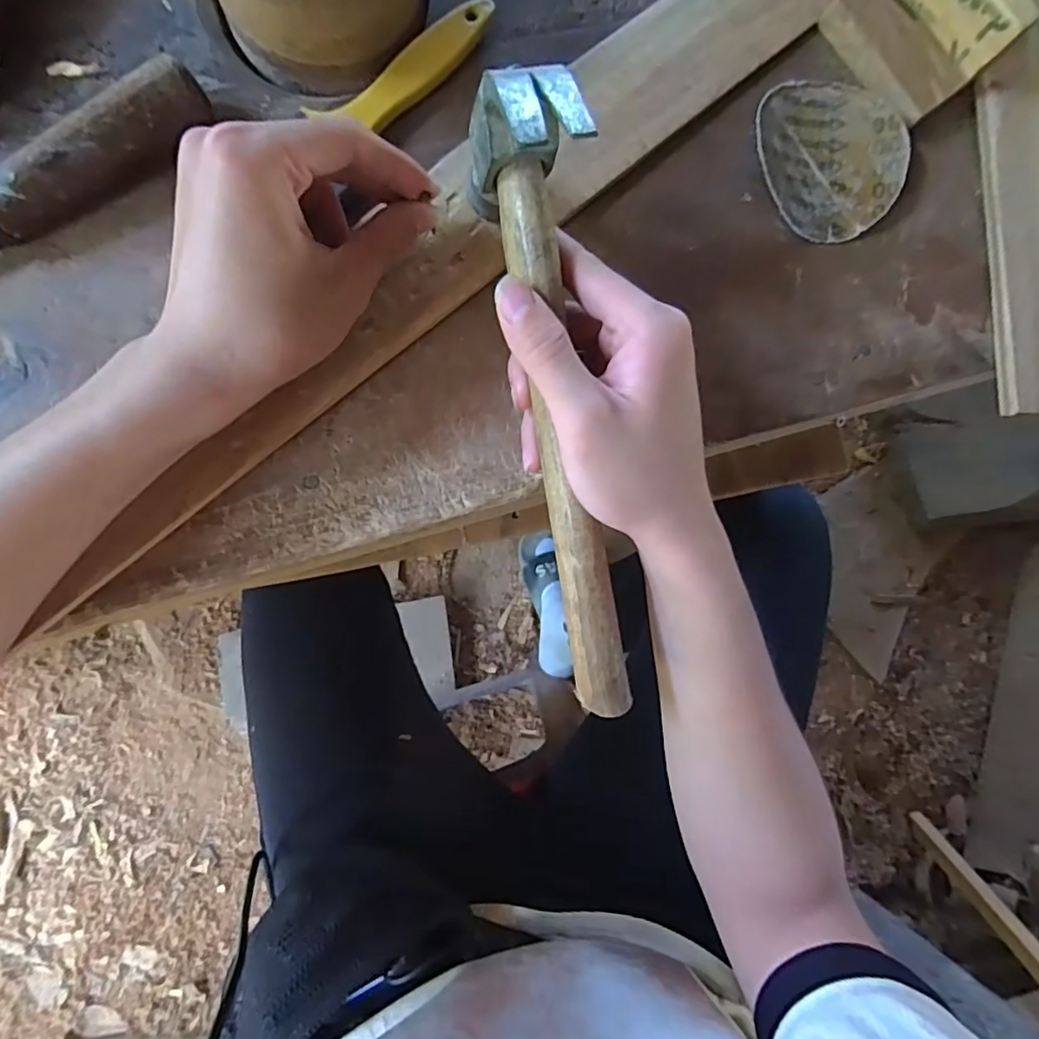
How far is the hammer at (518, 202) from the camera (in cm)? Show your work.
Opposite edges: (542, 64), (583, 709)
Physical span across the view ≈ 28.6 cm
Apparent span = √((583 - 542)² + (709 - 64)²) = 646 px
Focal length ≈ 570 px
Depth = focal length × physical span / apparent span = 570 × 28.6 / 646 = 25.2 cm
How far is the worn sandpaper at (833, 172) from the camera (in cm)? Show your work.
Opposite edges: (833, 81), (833, 244)
Physical span across the view ≈ 9.2 cm
Apparent span = 244 - 81 = 163 px
Depth = focal length × physical span / apparent span = 570 × 9.2 / 163 = 32.2 cm
